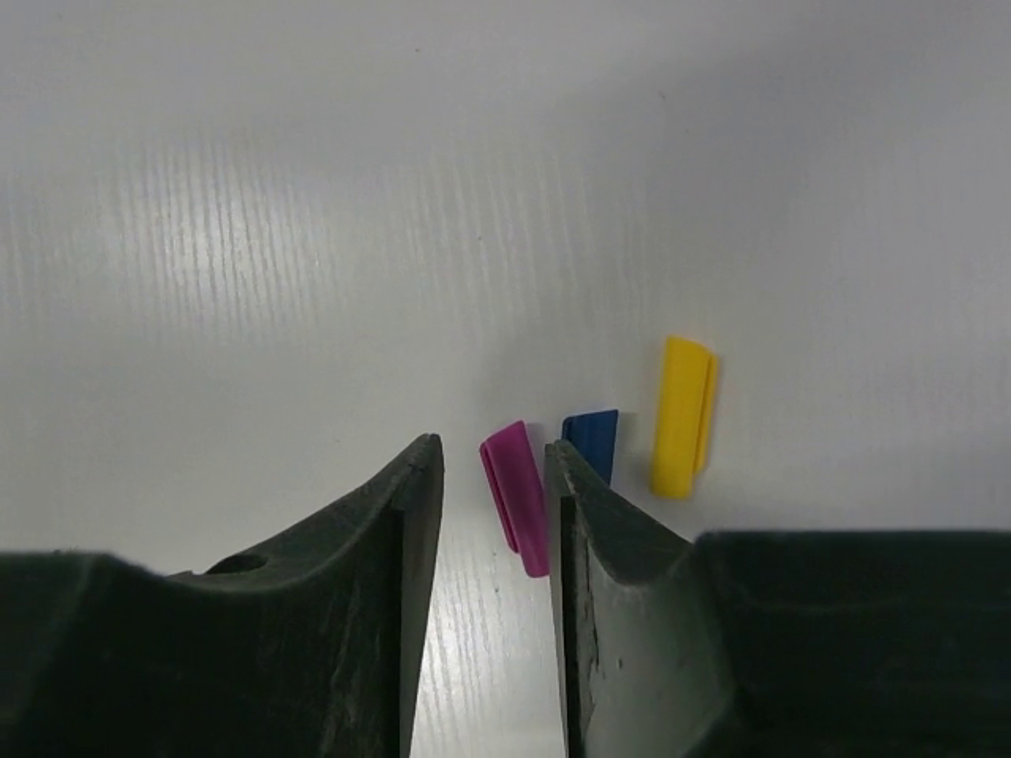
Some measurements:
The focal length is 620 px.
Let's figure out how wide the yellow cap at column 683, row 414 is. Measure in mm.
15 millimetres
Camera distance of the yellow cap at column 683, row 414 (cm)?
16.3 centimetres
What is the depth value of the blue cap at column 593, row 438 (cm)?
16.5 centimetres
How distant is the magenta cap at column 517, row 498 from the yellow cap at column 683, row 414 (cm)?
4.9 centimetres
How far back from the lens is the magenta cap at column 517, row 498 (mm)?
168 millimetres
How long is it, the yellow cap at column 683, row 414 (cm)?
4.1 centimetres
